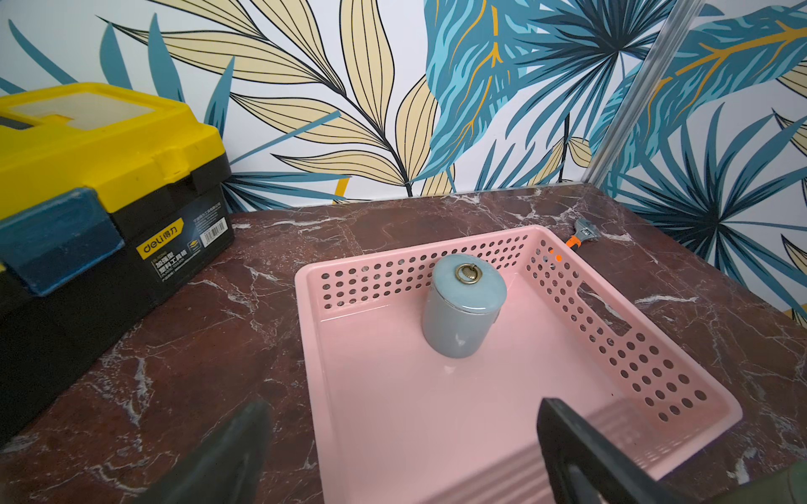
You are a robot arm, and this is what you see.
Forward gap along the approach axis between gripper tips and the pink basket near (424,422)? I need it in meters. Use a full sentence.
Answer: Projected onto the approach axis, the distance from the fingertips to the pink basket near (424,422) comes to 0.112 m.
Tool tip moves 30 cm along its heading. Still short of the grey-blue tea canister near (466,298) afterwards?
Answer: nope
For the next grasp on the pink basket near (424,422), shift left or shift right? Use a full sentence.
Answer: The pink basket near (424,422) lies to the gripper's right.
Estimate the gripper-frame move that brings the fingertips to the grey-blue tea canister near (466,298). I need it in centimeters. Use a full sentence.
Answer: In the tool frame, the offset from the fingertips to the grey-blue tea canister near (466,298) is 6.3 cm right, 7.6 cm down and 16.5 cm forward.
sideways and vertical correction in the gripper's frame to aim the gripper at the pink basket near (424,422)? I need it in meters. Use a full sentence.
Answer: To center the pink basket near (424,422) on the tool axis, the gripper moves 0.021 m right and 0.176 m down.
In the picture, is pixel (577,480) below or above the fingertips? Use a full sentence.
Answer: In the picture, pixel (577,480) is below the fingertips.
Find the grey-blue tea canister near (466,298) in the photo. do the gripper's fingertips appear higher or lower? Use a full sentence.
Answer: The gripper's fingertips are lower in the photo.
